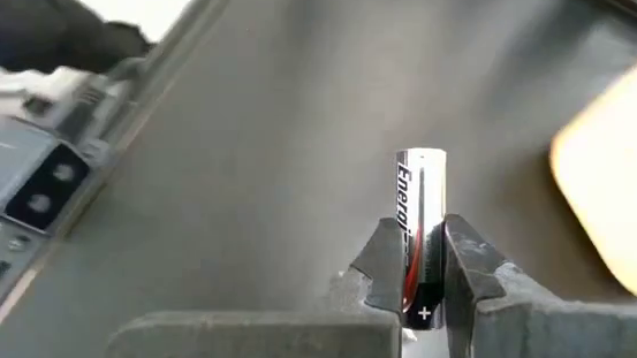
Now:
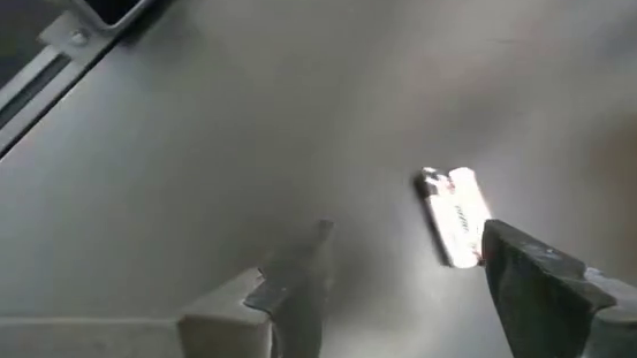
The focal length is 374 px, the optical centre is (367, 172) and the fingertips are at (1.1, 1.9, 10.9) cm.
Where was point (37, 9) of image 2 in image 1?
out of view
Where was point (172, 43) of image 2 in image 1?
[107, 216]
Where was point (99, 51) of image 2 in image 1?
[36, 249]
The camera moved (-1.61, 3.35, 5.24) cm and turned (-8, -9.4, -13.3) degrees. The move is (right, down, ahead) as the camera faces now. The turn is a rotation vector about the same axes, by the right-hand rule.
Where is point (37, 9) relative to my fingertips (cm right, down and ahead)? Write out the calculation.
In image 1: out of view, so can't triangulate
Depth ~ 18.3 cm
Right of the camera ~ -16.4 cm
Down from the camera ~ -8.1 cm
Offset = (right, down, depth) - fingertips = (-16.4, -8.1, 18.3) - (1.1, 1.9, 10.9) = (-17.5, -10.0, 7.4) cm
Between the fingers? no
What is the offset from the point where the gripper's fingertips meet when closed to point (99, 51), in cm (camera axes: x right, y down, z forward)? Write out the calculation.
In image 1: (36, 249)
Lens distortion: small
Corrected for the turn = (36, 249) rotated by (8, 9.4, 13.3) degrees = (131, 129)
Shift in y = 129 - 51 = 78 px
Pixels from centre = 129 - 172 = -43 px
Depth = (focal length * move down - pixels from centre * move ahead) / shift = (374 * 3.35 - (-43) * 5.24) / 78 = (1252.9 - (-225.32)) / 78 = 1478.22 / 78 = 19.0 cm
Right of the camera ~ -13.8 cm
Down from the camera ~ -6.3 cm
Offset = (right, down, depth) - fingertips = (-13.8, -6.3, 19.0) - (1.1, 1.9, 10.9) = (-14.9, -8.2, 8.1) cm
Between the fingers? no
